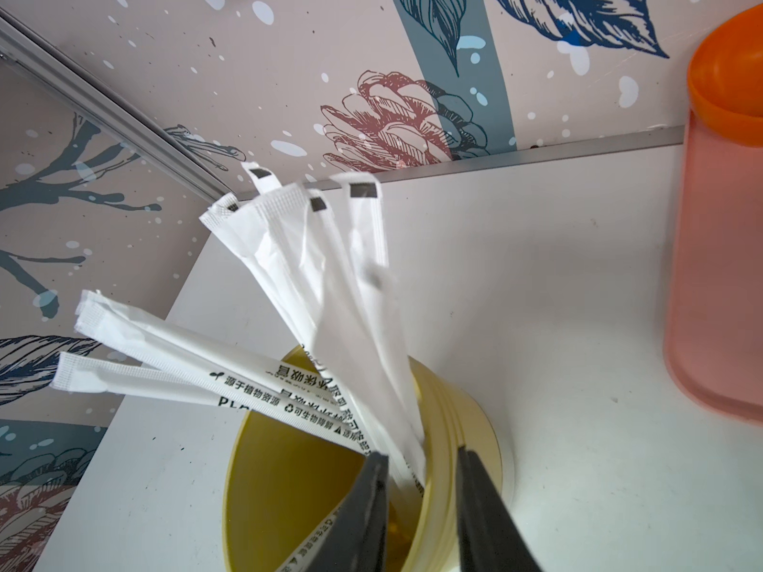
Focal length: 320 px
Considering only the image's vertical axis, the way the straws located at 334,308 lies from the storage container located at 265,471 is up.
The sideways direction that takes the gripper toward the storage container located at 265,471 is left.
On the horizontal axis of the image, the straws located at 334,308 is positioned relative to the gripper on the left.
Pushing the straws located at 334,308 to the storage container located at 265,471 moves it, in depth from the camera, farther
